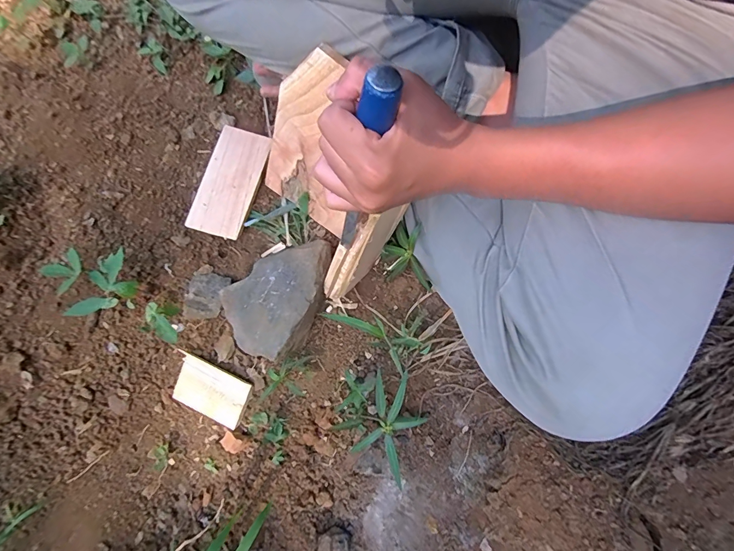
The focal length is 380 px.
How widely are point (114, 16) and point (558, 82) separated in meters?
0.740

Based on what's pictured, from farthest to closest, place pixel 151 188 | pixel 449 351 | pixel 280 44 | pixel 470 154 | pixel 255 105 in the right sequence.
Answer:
pixel 255 105 → pixel 151 188 → pixel 449 351 → pixel 280 44 → pixel 470 154

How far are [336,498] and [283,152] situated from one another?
18.08 inches

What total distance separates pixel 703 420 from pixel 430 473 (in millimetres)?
287

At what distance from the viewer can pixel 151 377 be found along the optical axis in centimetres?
54.5

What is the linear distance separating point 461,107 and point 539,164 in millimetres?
200

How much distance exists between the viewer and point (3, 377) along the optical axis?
19.25 inches

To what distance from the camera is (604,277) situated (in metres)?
0.271

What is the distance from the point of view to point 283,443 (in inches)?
20.35

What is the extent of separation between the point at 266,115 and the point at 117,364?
1.382 ft

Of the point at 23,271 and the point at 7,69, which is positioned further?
the point at 7,69

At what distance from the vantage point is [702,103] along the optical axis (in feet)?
0.737

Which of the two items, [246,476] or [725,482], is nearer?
[725,482]

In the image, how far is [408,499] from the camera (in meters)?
0.475

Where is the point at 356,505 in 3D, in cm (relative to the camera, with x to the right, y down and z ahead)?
(-1.3, 29.7, 49.0)

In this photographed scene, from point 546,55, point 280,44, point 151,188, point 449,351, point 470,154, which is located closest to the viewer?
point 470,154

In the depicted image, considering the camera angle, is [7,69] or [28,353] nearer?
[28,353]

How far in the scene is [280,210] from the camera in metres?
0.535

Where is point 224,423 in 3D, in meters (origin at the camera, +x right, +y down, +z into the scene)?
(-0.196, 0.205, 0.524)

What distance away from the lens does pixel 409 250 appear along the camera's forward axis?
0.459 metres

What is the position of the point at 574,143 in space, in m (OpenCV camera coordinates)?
(0.133, -0.084, 0.243)

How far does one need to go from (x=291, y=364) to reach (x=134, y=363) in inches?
8.86

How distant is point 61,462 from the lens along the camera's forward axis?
524 millimetres
